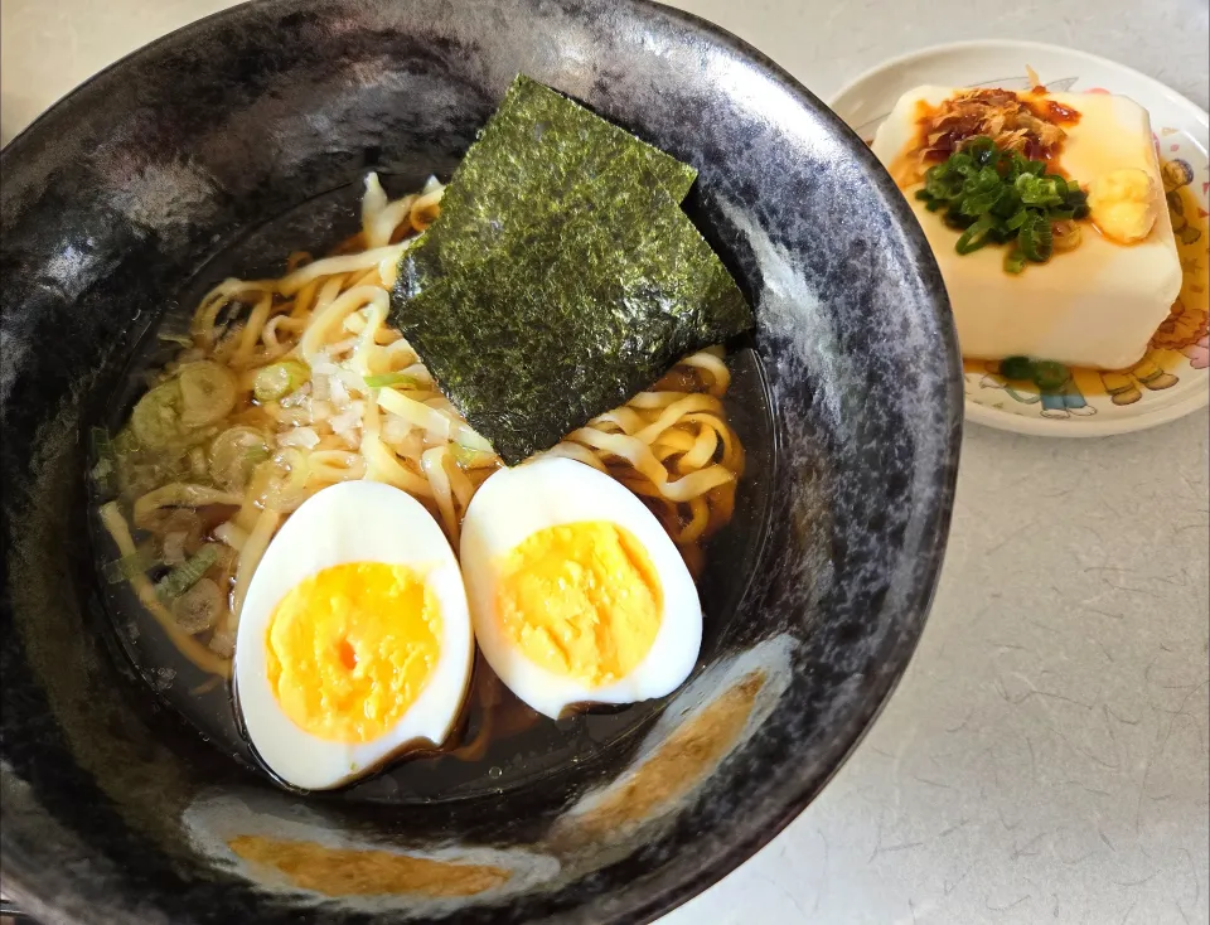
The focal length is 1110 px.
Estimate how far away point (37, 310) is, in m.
0.20
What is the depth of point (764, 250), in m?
0.20
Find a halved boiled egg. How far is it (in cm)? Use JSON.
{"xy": [353, 638], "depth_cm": 19.0}
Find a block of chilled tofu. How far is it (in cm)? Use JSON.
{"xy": [1073, 281], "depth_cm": 23.3}
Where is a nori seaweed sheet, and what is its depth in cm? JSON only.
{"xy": [574, 311], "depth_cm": 20.8}
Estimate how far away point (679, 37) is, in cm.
19.3
